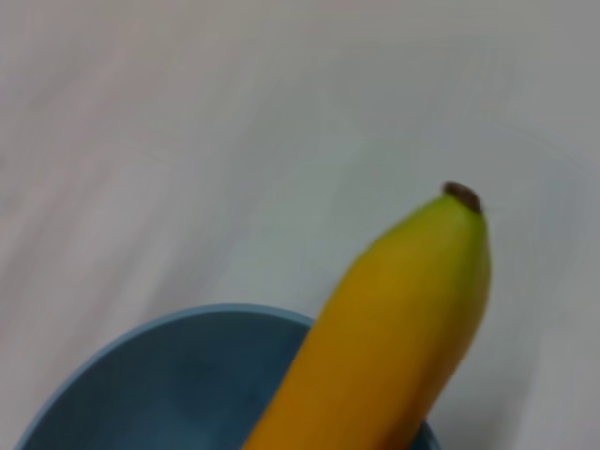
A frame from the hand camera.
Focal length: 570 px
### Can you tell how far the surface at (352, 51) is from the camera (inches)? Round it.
13 inches

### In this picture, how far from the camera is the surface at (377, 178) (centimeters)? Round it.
29 centimeters

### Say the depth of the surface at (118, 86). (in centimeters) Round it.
40 centimeters

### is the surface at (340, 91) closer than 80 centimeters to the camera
yep

